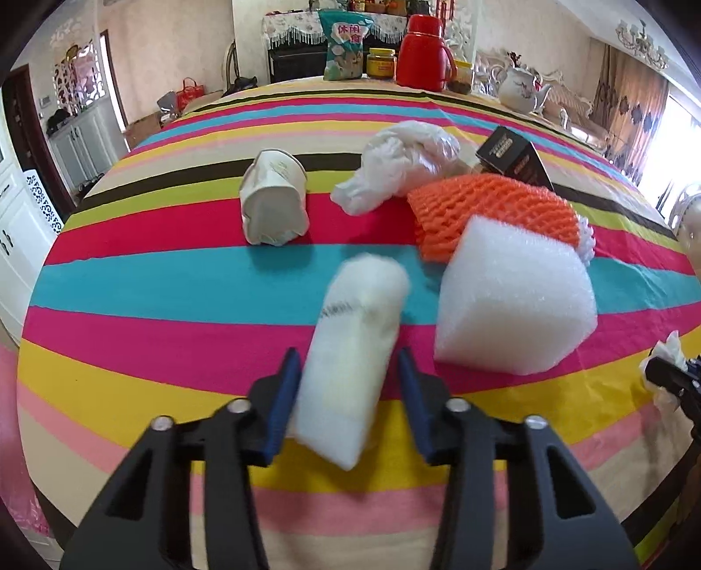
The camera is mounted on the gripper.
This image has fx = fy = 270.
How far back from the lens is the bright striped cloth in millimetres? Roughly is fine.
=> 147 mm
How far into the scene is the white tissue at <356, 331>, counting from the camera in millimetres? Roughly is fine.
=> 109 mm
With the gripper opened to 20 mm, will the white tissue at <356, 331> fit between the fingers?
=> no
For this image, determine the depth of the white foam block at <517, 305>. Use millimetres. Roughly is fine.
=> 88 mm
